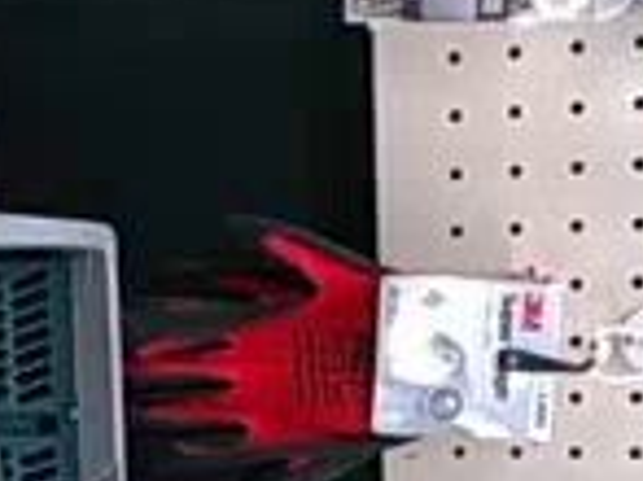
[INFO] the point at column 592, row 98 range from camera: 50.1 centimetres
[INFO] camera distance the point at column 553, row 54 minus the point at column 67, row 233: 13.4 centimetres
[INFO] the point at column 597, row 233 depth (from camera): 50.2 centimetres
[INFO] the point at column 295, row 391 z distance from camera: 45.6 centimetres
